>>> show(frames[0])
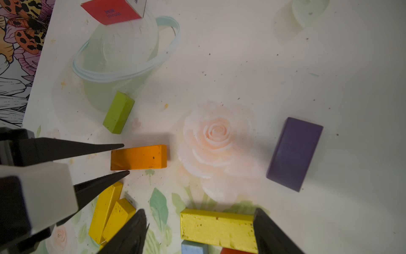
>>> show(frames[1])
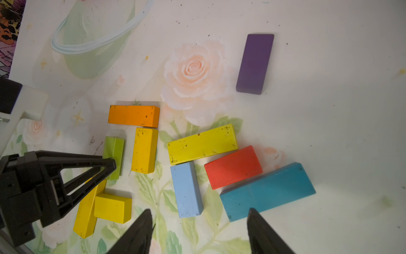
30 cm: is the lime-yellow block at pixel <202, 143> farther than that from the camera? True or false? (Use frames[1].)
false

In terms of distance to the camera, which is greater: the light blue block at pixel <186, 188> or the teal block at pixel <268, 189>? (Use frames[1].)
the light blue block

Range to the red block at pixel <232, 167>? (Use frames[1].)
16.1 cm

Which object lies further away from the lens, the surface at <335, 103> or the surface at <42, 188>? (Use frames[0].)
the surface at <335, 103>

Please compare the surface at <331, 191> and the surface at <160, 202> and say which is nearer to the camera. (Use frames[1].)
the surface at <331, 191>

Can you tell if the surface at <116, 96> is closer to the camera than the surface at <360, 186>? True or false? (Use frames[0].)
false

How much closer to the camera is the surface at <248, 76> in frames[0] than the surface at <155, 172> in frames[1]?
3.8 cm

